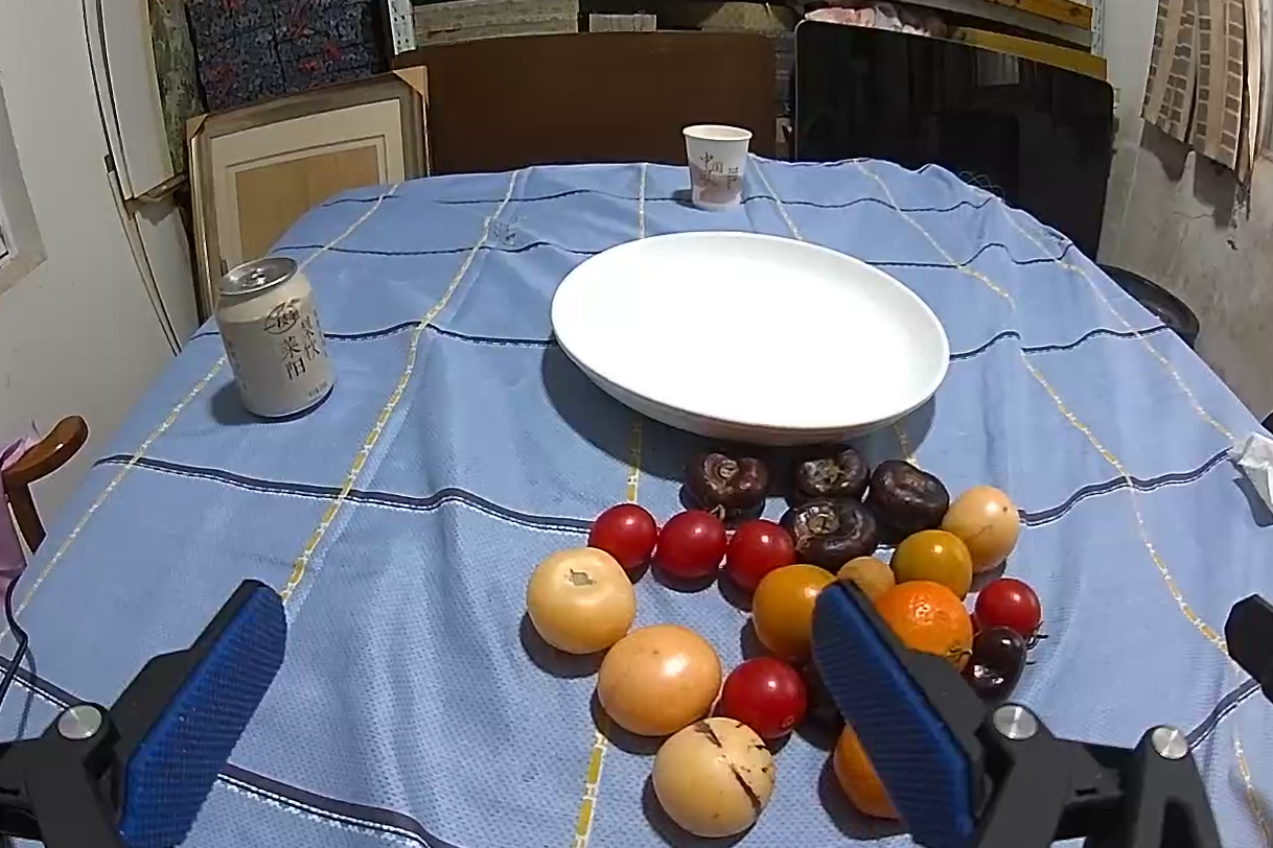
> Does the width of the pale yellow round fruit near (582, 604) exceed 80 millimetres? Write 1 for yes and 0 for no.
0
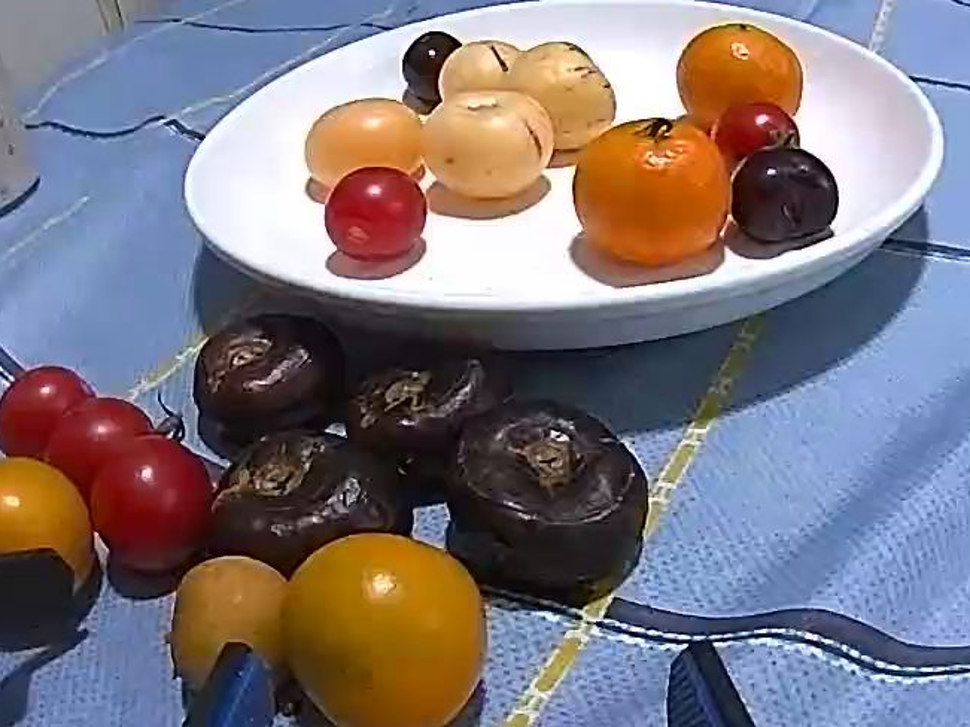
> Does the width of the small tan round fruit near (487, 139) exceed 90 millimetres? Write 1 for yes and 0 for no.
0
